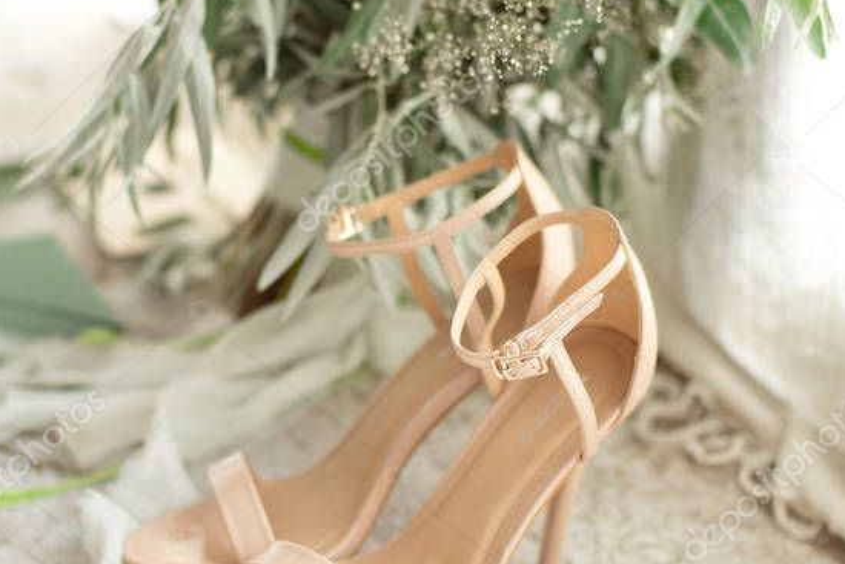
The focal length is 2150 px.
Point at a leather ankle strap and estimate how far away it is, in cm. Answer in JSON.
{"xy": [556, 321], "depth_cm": 87.3}
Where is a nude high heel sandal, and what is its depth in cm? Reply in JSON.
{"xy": [470, 500], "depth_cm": 96.3}
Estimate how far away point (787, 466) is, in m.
1.06
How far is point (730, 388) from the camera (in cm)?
111.2
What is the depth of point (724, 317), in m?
1.11
